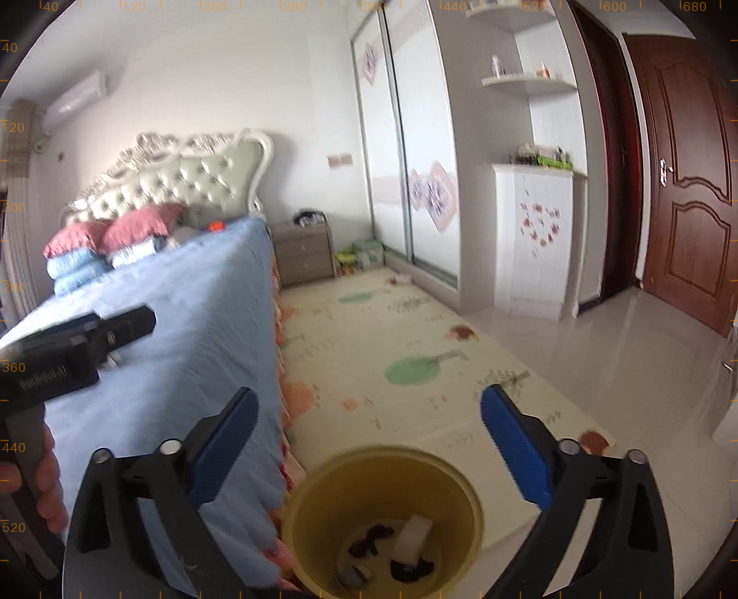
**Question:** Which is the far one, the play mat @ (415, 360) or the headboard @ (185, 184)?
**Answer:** the headboard

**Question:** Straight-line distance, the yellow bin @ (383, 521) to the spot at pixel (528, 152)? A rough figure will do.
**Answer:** about 150 centimeters

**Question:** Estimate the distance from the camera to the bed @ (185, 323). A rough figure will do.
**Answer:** about 35 centimeters

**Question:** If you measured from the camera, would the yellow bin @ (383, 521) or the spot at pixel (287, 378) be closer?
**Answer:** the yellow bin @ (383, 521)

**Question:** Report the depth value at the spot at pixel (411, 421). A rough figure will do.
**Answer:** about 79 centimeters

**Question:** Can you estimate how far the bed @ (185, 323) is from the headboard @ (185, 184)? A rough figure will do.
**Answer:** about 194 centimeters

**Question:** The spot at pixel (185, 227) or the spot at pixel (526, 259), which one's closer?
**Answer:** the spot at pixel (526, 259)

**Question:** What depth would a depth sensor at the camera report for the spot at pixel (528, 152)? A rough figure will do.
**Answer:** about 103 centimeters

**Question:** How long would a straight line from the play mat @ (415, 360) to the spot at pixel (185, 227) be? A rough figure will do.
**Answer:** about 173 centimeters

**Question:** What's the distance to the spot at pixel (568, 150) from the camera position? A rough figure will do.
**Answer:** about 95 centimeters

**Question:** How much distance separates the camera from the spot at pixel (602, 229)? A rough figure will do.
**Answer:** about 107 centimeters

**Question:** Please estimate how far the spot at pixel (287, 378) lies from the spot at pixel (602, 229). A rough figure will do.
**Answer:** about 169 centimeters

